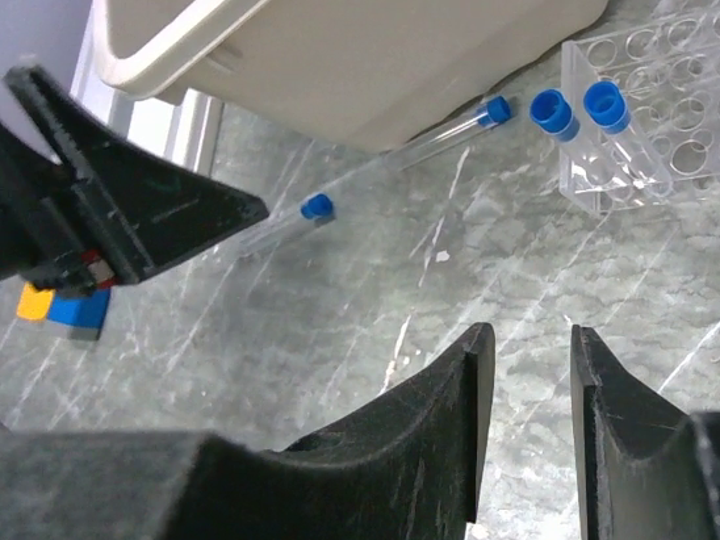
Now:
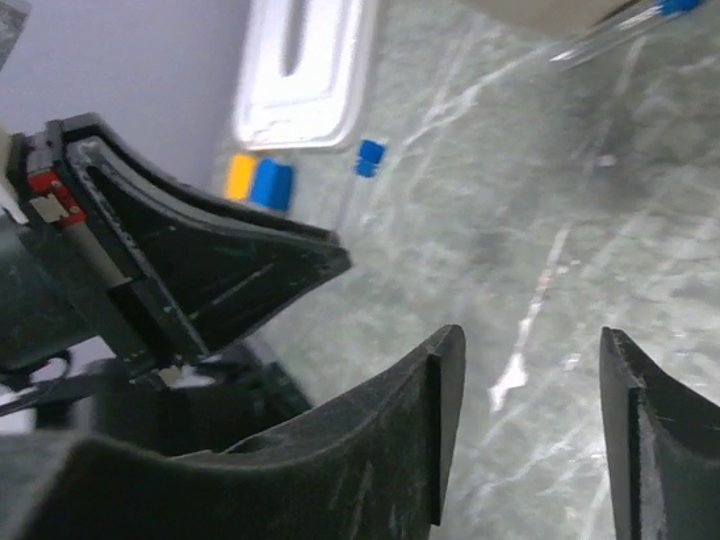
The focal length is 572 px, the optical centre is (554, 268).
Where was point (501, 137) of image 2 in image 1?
[341, 239]
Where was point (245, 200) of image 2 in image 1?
[40, 321]
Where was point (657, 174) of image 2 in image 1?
[487, 265]
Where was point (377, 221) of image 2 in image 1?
[211, 330]
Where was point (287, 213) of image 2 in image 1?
[101, 329]
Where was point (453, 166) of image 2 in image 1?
[294, 269]
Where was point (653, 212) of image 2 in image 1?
[487, 299]
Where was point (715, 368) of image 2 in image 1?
[550, 435]
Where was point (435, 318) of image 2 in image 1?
[277, 425]
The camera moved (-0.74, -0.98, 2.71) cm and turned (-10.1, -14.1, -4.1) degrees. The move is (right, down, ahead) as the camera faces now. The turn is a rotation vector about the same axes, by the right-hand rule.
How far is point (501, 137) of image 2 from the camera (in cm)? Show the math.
Match in image 1: (341, 239)
Lens distortion: small
Without the rotation = (341, 239) rotated by (10.1, 14.1, 4.1) degrees = (493, 130)
Parallax in x = 493 - 501 = -8 px, too small to triangulate
Depth by eye ≈ 33.8 cm
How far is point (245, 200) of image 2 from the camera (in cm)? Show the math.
Match in image 1: (40, 321)
Lens distortion: small
Without the rotation = (40, 321) rotated by (10.1, 14.1, 4.1) degrees = (252, 192)
Parallax in y = 192 - 200 = -8 px, too small to triangulate
Depth by eye ≈ 52.7 cm
